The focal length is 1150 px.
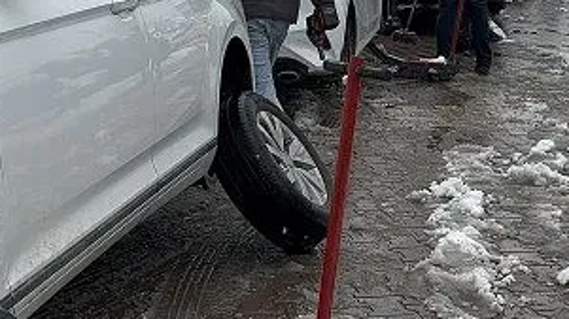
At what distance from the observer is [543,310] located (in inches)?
184

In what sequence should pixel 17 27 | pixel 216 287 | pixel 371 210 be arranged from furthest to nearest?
pixel 371 210 > pixel 216 287 > pixel 17 27

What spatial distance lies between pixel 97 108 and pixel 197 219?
2486 mm

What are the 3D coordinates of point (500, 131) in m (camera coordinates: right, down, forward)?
(1.54, -0.20, 8.13)

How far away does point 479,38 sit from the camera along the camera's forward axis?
10574 mm

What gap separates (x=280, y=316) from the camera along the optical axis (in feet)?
14.9

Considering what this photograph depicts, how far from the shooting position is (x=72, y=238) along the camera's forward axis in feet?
10.9

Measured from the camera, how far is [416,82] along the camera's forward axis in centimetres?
1012

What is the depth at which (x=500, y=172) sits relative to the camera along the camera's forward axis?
6.92 metres

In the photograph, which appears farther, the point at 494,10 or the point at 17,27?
the point at 494,10

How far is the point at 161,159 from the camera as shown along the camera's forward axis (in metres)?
4.10

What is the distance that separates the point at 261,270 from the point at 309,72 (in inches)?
109

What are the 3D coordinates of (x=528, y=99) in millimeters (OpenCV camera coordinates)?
(2036, -505, 9477)

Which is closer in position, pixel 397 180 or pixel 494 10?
pixel 397 180

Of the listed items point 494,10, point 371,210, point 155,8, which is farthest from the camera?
point 494,10

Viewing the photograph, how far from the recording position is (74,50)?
3.30m

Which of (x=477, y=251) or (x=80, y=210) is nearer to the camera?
(x=80, y=210)

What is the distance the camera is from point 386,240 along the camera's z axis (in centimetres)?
556

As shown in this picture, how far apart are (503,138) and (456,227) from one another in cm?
229

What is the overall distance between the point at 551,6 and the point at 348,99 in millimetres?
16533

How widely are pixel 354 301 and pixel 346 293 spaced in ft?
0.33

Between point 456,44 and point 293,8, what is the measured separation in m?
4.71

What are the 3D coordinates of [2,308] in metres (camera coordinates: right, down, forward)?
(-0.65, 0.34, 2.68)
